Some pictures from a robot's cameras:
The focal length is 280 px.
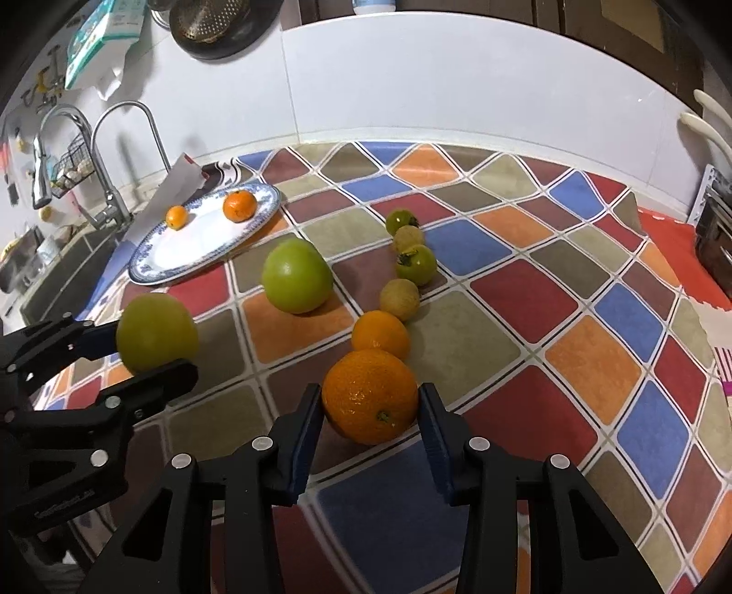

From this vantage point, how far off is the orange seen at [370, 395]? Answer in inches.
3.9
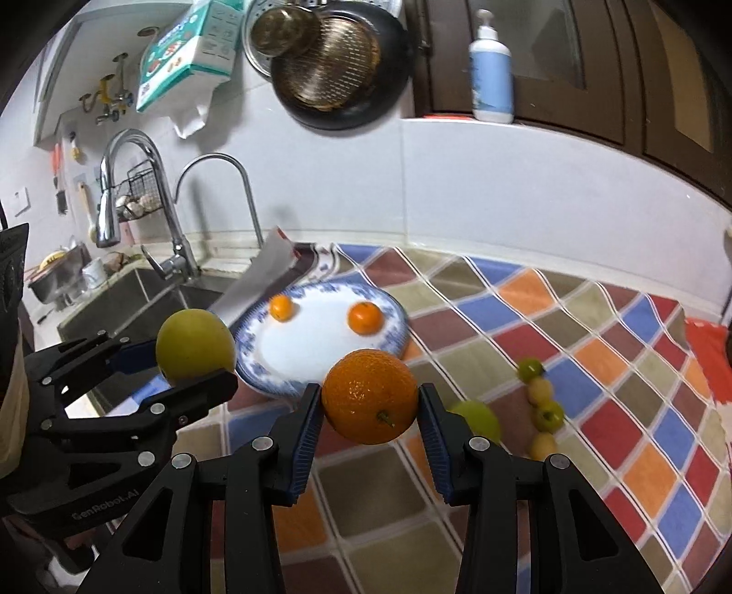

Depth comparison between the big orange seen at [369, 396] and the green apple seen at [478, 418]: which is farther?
green apple
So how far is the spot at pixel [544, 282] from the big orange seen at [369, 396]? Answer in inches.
14.3
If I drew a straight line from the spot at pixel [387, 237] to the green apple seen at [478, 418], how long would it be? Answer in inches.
13.4
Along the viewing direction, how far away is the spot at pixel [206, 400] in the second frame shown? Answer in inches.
4.5
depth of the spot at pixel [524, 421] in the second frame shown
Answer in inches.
8.6
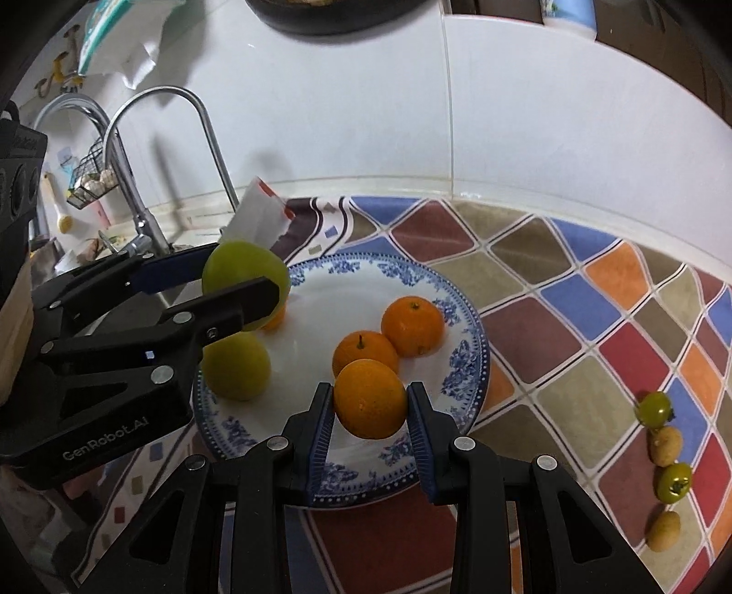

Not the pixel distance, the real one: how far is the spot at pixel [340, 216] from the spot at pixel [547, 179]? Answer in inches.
9.3
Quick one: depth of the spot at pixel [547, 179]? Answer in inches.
8.7
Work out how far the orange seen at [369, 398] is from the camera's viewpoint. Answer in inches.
4.1
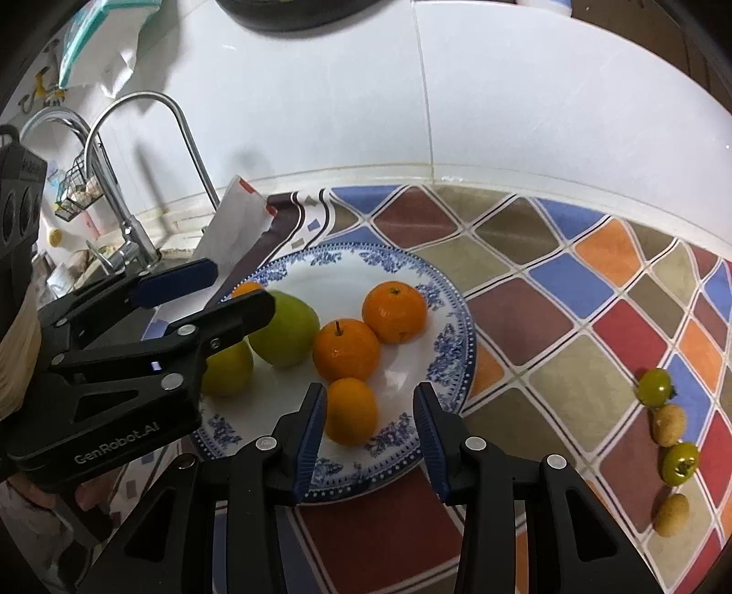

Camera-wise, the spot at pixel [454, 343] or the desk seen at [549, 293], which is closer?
spot at pixel [454, 343]
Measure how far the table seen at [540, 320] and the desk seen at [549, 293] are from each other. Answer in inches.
1.3
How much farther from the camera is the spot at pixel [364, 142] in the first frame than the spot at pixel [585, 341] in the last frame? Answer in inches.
7.0
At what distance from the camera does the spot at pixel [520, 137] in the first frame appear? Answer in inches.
11.6
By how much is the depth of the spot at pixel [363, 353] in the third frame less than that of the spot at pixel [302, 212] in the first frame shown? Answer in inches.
5.3
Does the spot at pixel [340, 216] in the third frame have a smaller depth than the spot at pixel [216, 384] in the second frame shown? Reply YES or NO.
NO
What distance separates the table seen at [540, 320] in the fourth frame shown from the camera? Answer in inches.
7.1
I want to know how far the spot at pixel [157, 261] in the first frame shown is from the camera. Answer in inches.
10.5
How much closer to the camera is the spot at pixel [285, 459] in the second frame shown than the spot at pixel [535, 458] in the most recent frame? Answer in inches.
1.9
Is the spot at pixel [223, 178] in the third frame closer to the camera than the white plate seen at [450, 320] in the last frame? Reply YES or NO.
NO
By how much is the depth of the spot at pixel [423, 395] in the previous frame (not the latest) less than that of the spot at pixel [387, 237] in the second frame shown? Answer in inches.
13.7
